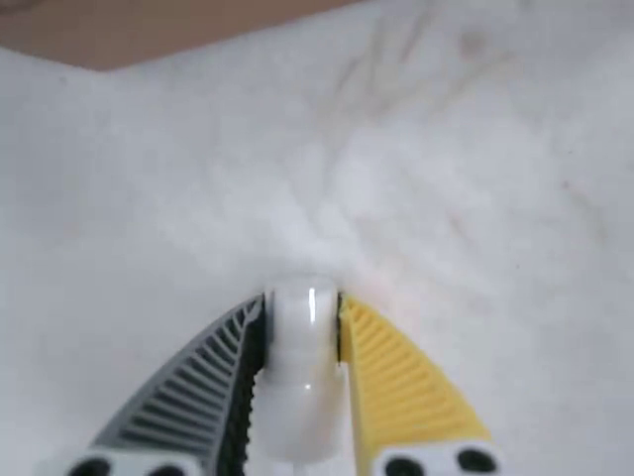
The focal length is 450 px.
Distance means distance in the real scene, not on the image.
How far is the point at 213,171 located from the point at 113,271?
5.1 cm

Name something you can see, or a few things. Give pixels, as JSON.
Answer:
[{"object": "cardboard box", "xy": [150, 30]}]

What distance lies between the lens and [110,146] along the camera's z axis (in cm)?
15.0

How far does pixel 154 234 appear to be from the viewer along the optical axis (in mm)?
155

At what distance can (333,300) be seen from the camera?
0.122 m

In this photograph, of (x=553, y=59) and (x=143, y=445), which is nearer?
(x=143, y=445)

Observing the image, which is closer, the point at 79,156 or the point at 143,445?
the point at 143,445

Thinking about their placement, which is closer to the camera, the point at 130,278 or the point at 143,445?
the point at 143,445

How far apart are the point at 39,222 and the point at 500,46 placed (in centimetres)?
16.3

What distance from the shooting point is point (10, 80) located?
0.484 feet

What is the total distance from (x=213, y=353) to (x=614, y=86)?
0.140m

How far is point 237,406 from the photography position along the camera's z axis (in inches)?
3.73

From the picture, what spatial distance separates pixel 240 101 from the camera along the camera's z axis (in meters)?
0.145

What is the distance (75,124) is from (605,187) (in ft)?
0.570

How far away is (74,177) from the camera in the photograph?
6.02 inches

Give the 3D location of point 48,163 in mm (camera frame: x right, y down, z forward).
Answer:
(-92, -26, 152)

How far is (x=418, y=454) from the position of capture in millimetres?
77

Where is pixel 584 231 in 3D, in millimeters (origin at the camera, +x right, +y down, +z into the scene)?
(86, -2, 146)
